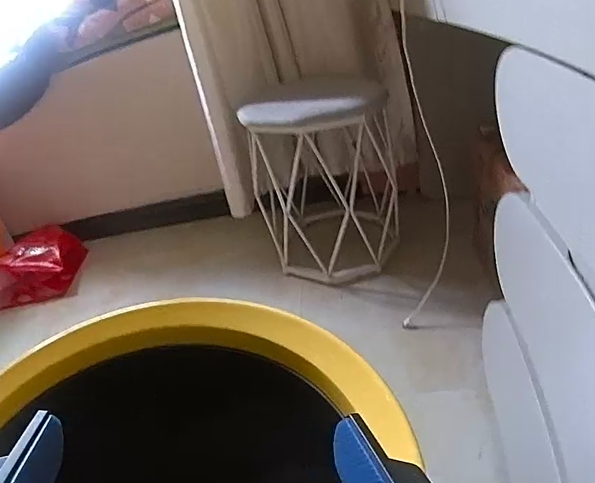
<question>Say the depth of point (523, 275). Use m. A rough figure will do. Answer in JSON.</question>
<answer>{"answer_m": 0.54}</answer>
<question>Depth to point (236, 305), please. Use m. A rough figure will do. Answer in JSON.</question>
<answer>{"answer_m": 0.25}</answer>
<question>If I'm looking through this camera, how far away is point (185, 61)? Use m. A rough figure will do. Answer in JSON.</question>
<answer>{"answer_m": 1.18}</answer>
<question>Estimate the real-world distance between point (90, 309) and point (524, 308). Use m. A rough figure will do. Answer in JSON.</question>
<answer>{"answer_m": 1.13}</answer>
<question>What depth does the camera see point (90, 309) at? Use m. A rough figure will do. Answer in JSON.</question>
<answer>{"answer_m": 1.18}</answer>
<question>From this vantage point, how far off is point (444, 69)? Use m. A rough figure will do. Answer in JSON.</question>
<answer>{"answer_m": 1.09}</answer>
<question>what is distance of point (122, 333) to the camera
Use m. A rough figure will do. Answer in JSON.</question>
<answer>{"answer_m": 0.25}</answer>
